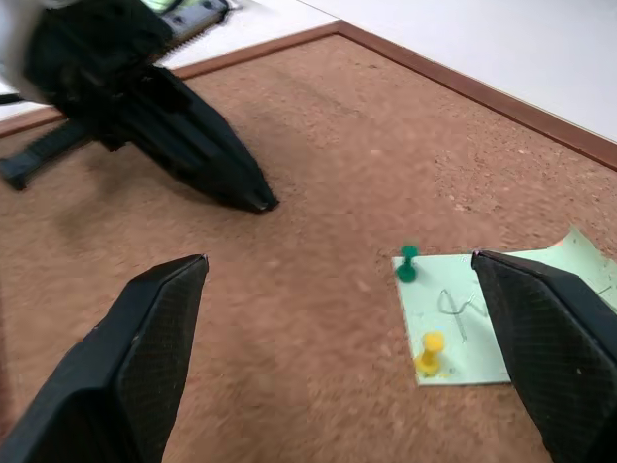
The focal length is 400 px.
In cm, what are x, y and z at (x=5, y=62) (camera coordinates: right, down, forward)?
(-11.6, -6.5, 14.7)

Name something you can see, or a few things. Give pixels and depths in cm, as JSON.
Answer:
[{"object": "green pushpin", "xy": [409, 262], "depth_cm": 14.4}, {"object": "yellow pushpin", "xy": [430, 353], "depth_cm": 12.0}]

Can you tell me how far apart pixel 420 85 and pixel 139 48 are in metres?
0.172

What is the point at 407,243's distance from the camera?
0.160 metres

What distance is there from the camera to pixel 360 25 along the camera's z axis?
0.346 metres

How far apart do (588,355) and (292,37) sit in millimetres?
309

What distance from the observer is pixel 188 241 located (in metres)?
0.165

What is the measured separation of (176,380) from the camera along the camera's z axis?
80mm

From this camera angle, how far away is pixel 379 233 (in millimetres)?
164

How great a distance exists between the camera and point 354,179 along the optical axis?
0.188 metres

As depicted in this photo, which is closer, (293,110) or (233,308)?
(233,308)

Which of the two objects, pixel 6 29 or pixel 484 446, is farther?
pixel 6 29

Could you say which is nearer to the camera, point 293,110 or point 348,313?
point 348,313

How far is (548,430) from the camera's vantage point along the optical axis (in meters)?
0.073

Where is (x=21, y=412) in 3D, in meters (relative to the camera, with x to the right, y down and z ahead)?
(-0.088, 0.056, 0.118)

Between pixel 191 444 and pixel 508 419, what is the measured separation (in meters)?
0.091

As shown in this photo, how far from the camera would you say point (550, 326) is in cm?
7.2

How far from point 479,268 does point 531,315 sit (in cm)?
2.4
